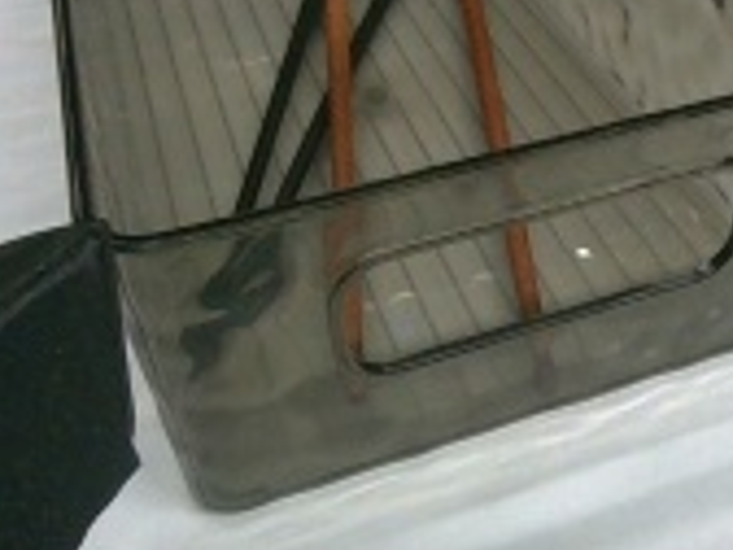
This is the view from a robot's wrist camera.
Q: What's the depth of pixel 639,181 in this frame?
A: about 0.166 meters
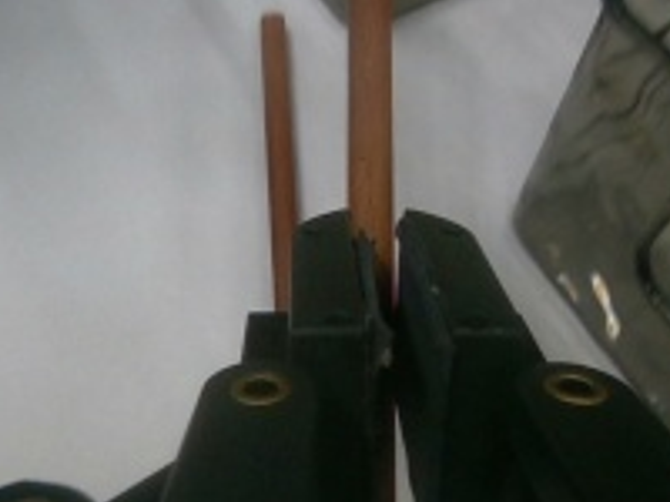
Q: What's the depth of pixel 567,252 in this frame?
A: about 0.165 meters
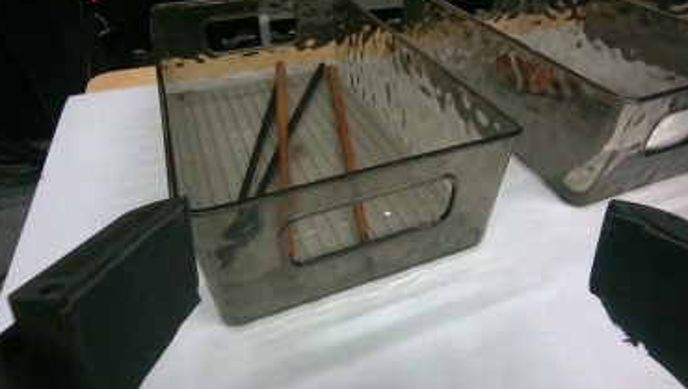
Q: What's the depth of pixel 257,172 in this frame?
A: about 0.283 meters
